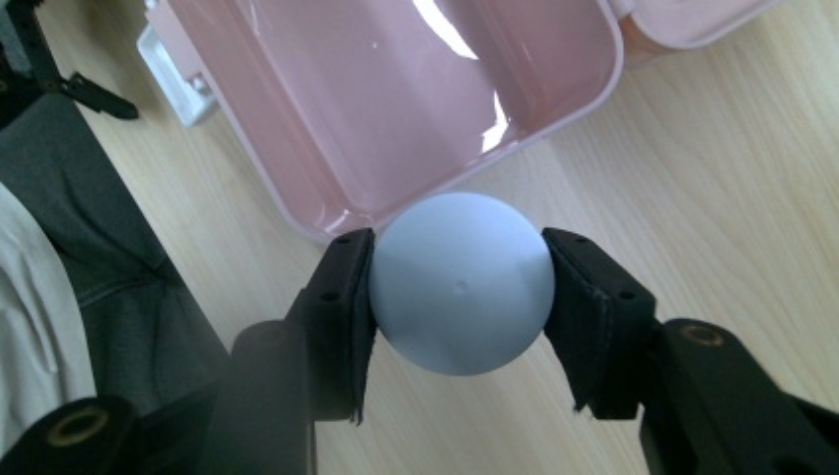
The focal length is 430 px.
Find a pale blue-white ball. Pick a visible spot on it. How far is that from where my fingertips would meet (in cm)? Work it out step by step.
Where the fingertips would meet: at (452, 270), depth ≈ 11.2 cm
Pale blue-white ball: at (462, 282), depth ≈ 9.1 cm
Ahead = object depth - fingertip depth = 9.1 - 11.2 = -2.1 cm
Right of the fingertips ≈ 0.0 cm
Down from the fingertips ≈ 0.1 cm
Distance = √(ahead² + right² + down²) = √((-2.1)² + 0.0² + 0.1²) = 2.1 cm
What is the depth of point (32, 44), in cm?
24.8
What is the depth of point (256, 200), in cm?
31.0
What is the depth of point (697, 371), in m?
0.06
